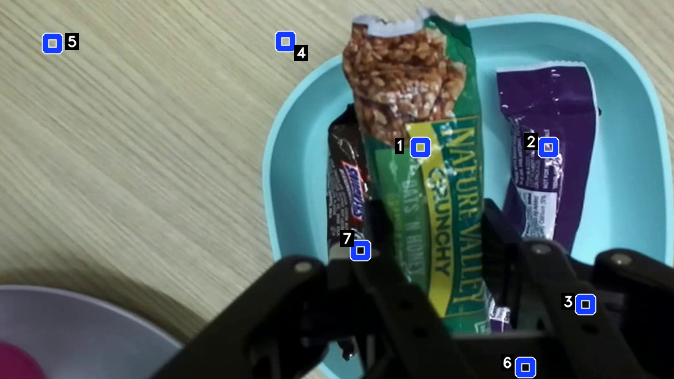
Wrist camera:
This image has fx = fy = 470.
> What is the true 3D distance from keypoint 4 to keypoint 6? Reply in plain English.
It's about 19 centimeters.
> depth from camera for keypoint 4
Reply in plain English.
Roughly 23 centimeters.
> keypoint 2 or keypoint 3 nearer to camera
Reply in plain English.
Keypoint 3.
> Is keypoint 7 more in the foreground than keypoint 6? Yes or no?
No.
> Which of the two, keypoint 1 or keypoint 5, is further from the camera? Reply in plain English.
Keypoint 5, by depth.
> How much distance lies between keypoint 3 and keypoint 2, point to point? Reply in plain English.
About 13 centimeters, straight-line.
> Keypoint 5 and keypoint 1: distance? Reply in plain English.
approx 20 centimeters
